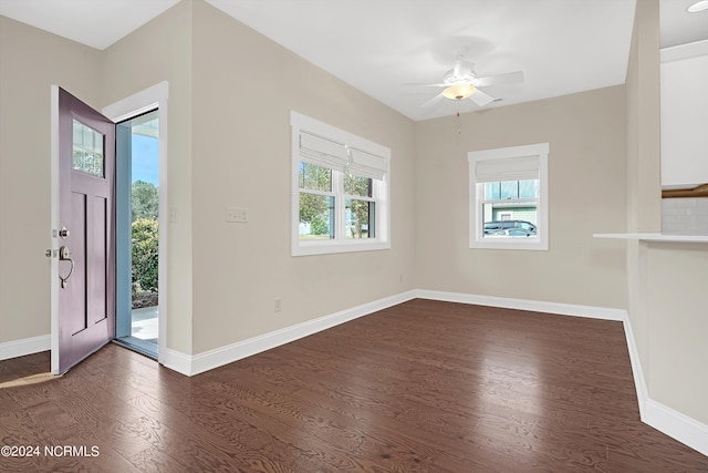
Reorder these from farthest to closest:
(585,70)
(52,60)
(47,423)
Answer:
(585,70)
(52,60)
(47,423)

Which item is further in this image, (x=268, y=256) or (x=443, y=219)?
(x=443, y=219)

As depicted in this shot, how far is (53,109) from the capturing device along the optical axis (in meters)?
2.56

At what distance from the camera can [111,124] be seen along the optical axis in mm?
3328

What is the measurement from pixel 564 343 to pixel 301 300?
2575mm

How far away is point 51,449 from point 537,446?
2372 millimetres

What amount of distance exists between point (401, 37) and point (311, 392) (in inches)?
121

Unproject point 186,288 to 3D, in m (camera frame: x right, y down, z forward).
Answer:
(-1.26, 0.39, 2.74)

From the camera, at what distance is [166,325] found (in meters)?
2.87

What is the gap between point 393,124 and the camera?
533cm

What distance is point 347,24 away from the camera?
312 centimetres

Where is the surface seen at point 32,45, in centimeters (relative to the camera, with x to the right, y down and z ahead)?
(-279, -165, 315)

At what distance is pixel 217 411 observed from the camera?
2.14 metres

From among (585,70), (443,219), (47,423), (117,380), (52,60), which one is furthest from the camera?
(443,219)

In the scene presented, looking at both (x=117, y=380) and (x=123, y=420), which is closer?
(x=123, y=420)

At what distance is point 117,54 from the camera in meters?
3.38

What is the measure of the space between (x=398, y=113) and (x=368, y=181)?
1.23m

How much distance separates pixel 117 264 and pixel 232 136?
1.76m

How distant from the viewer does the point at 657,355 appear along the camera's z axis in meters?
1.98

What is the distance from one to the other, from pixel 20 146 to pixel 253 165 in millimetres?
1996

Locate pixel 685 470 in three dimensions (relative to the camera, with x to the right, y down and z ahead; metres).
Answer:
(1.47, 1.04, 1.61)

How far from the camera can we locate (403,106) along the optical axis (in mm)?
5219

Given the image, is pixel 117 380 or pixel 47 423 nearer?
pixel 47 423
